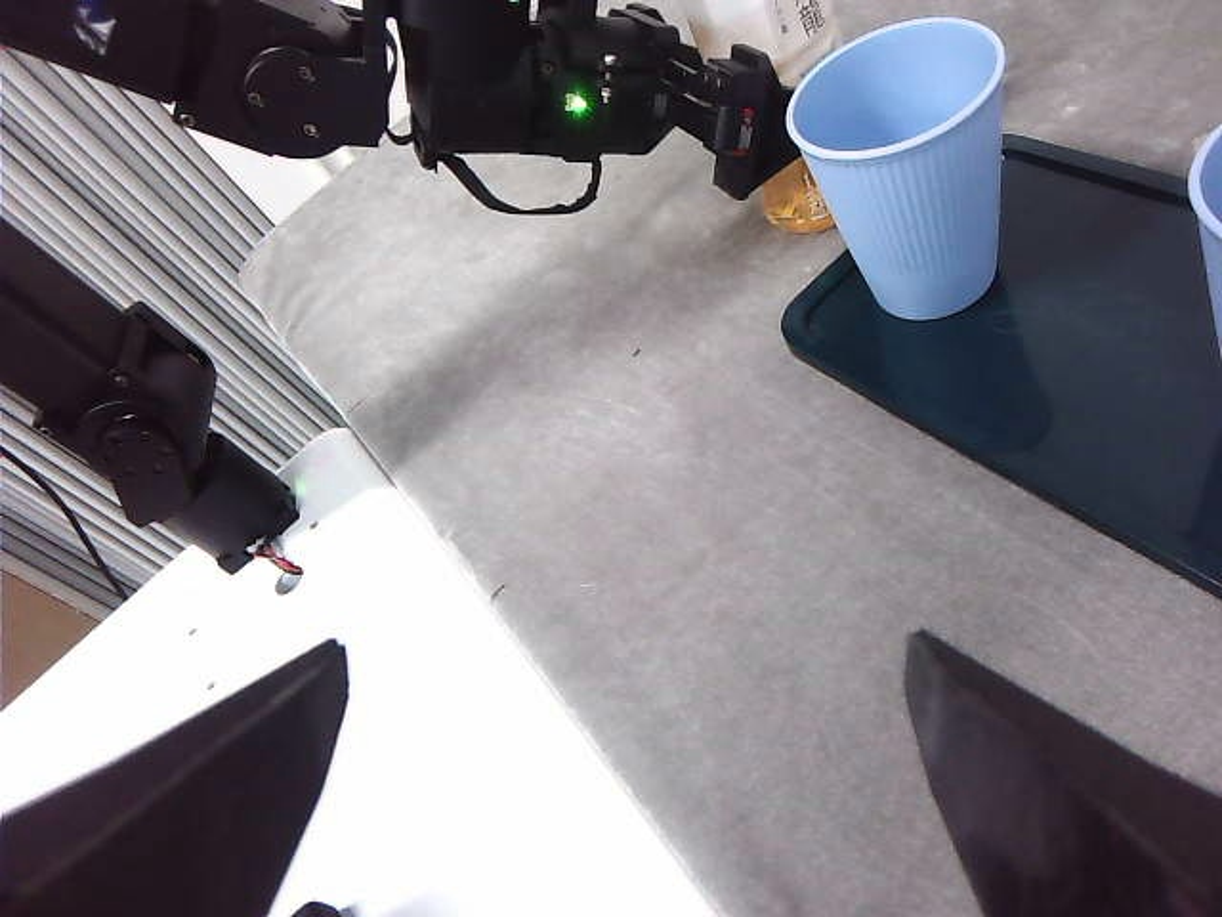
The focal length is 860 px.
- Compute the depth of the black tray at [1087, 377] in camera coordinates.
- Roughly 353 mm.
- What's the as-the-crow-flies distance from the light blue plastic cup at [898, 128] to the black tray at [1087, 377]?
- Roughly 136 mm.
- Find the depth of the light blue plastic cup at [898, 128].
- Roughly 386 mm.
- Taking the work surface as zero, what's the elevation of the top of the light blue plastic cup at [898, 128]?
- Roughly 112 mm.
